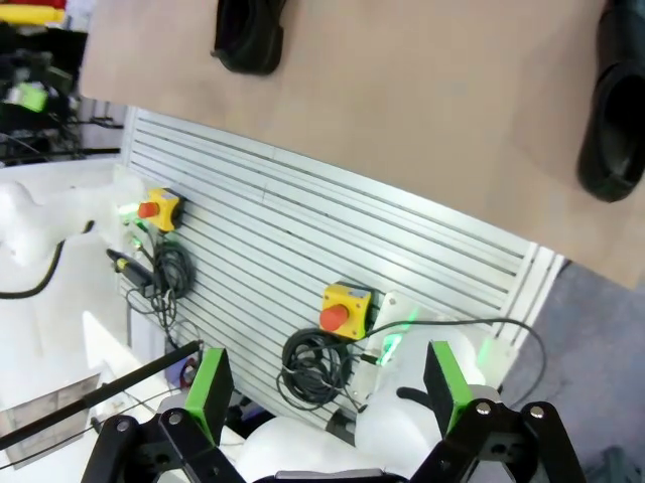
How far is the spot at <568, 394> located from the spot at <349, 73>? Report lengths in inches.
56.1 in.

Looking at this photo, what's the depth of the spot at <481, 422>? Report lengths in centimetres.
8.9 cm.

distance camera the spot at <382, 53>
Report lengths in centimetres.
40.4 cm.

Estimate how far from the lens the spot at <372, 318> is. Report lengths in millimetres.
630 mm.

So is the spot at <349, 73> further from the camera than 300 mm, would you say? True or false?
True.

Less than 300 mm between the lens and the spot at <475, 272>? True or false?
False.

